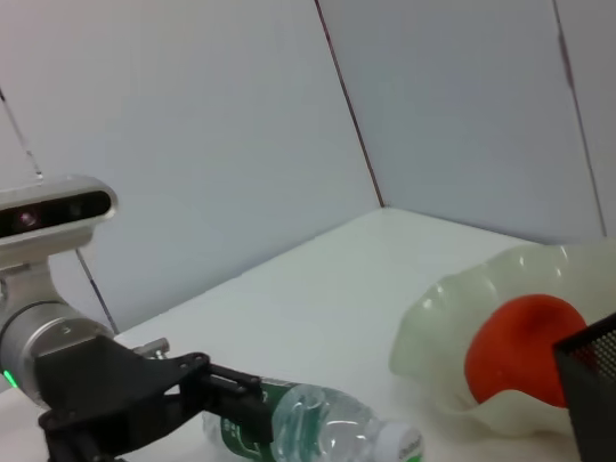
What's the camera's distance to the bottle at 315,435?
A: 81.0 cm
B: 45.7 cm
B
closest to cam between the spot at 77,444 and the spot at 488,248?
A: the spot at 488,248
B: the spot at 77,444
B
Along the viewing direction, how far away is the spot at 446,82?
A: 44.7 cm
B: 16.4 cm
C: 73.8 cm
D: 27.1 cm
C
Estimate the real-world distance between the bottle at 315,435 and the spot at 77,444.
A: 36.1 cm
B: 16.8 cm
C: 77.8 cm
B
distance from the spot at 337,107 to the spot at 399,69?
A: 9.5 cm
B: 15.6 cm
B
